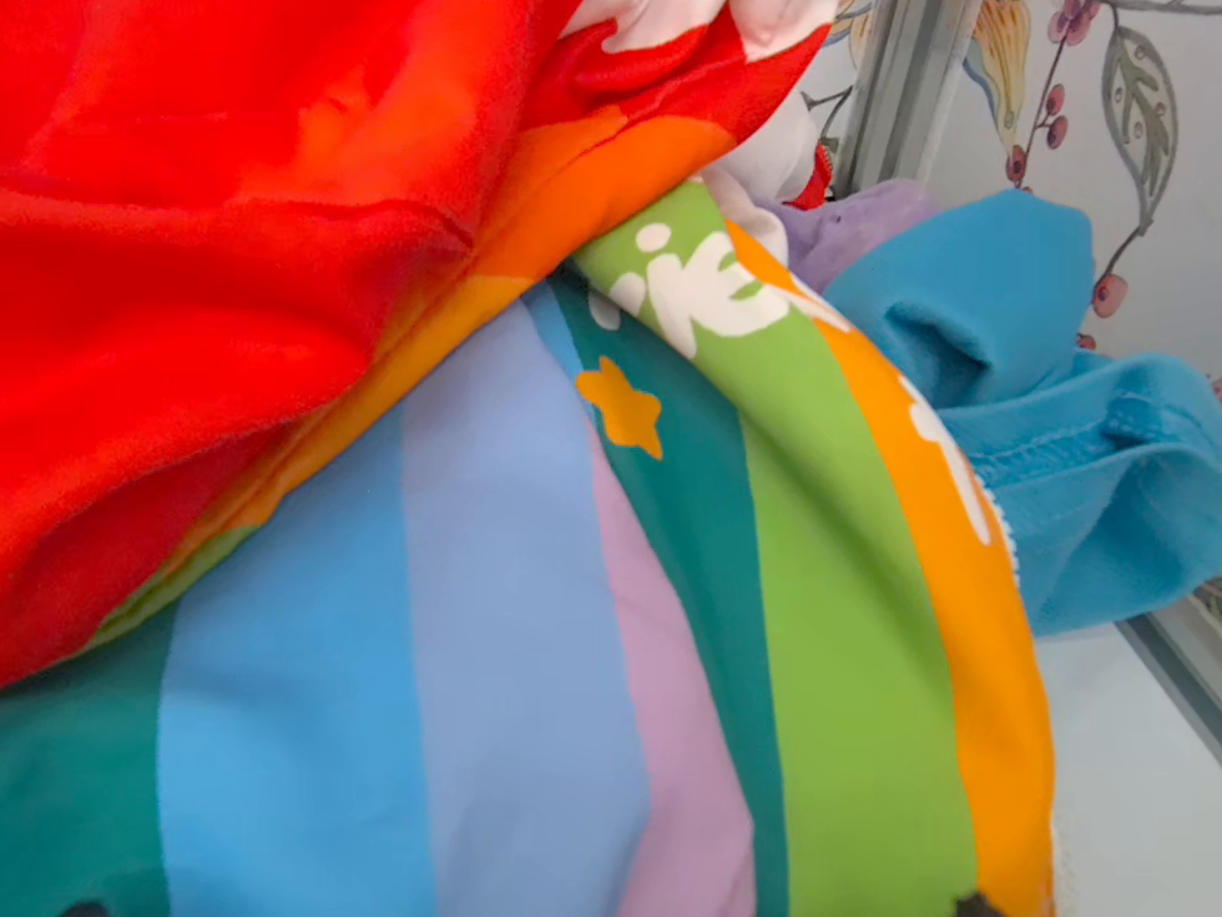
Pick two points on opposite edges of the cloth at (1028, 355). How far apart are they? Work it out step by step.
Real size ≈ 11.6 cm
Opposite edges: (942, 215), (1179, 599)
Size in pixels = √((1179 - 942)² + (599 - 215)²) = 451 px
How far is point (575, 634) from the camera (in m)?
0.12
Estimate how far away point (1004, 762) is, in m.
0.15
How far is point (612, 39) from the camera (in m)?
0.18
